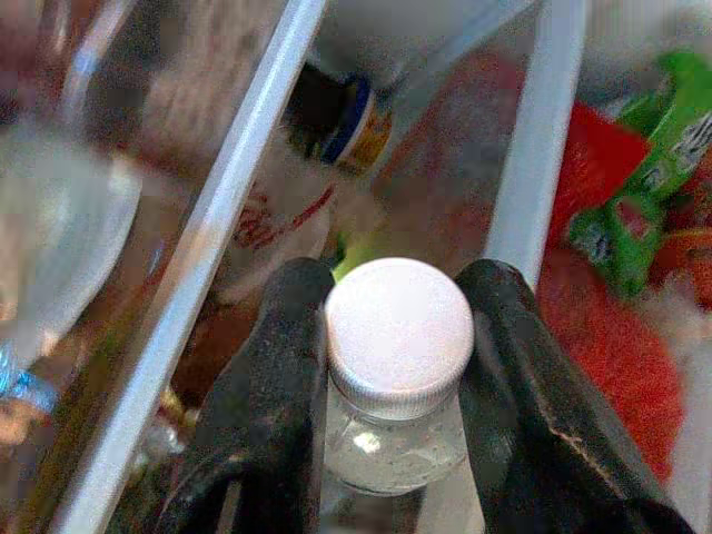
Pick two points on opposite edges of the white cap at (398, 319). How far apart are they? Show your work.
Physical size ≈ 3.0 cm
Edge pixels: (394, 259), (407, 418)
Apparent size = √((407 − 394)² + (418 − 259)²) = 160 px
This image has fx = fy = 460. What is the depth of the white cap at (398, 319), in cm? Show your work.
Distance = focal length × physical size / apparent size = 460 × 3.0 / 160 = 8.6 cm
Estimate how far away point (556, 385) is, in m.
0.064
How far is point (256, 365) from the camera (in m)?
0.066
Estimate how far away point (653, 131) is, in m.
0.334
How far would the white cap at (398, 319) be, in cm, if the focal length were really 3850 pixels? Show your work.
Distance = focal length × physical size / apparent size = 3850 × 3.0 / 160 = 72.2 cm
